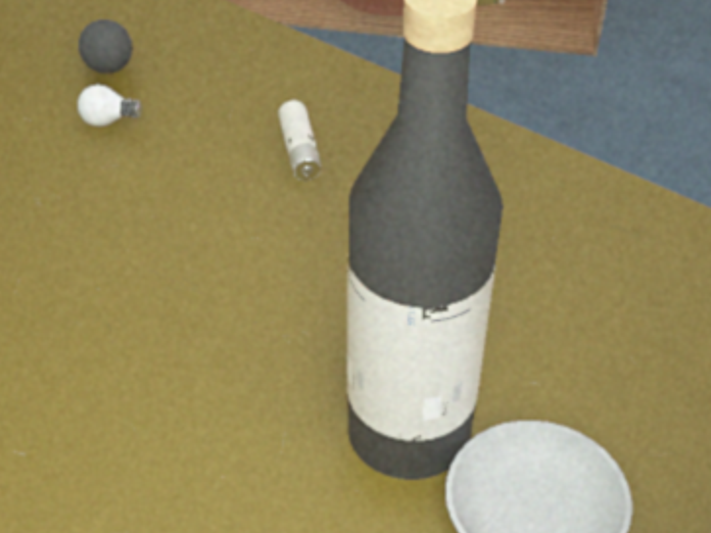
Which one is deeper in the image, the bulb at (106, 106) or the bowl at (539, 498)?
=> Between the bowl at (539, 498) and the bulb at (106, 106), the object deeper in the scene is the bulb.
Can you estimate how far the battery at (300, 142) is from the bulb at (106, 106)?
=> Taking depth into account, the bulb at (106, 106) and the battery at (300, 142) are 153 millimeters apart.
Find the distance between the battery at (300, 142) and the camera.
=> The distance from the camera to the battery at (300, 142) is 852 millimeters.
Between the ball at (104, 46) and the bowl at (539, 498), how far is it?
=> The bowl at (539, 498) and the ball at (104, 46) sit about 502 millimeters from each other.
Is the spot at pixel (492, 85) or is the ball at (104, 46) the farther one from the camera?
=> Of the pair the spot at pixel (492, 85) and the ball at (104, 46), the one farther out is the spot at pixel (492, 85).
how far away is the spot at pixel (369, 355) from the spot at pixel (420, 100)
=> A string stretched from the spot at pixel (420, 100) to the spot at pixel (369, 355) would measure 158 millimeters.
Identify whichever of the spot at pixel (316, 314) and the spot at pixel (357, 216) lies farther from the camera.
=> Looking at the spot at pixel (316, 314) and the spot at pixel (357, 216), the one further back is the spot at pixel (316, 314).
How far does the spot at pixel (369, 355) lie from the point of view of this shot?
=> The depth of the spot at pixel (369, 355) is 604 millimeters.
